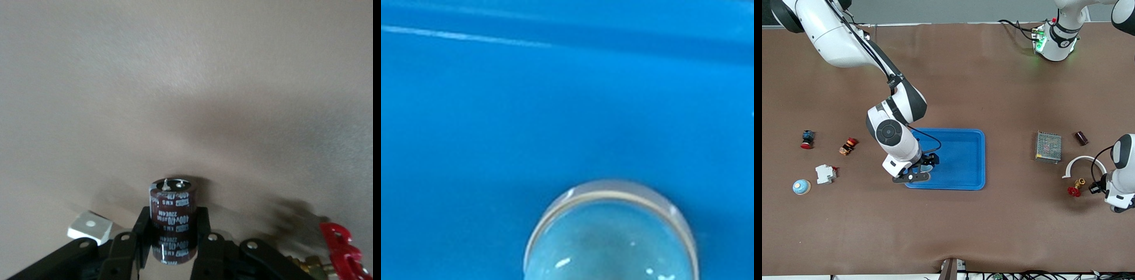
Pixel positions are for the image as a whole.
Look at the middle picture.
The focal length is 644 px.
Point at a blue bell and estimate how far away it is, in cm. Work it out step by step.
Pixel: (610, 277)
Edges: (524, 274), (698, 274)
Span in pixels = 698 - 524 = 174 px
True span ≈ 6.0 cm
Depth = focal length × true span / span in pixels = 644 × 6.0 / 174 = 22.2 cm
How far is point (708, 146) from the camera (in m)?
0.236
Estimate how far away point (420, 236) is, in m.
0.253
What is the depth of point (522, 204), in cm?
24.7
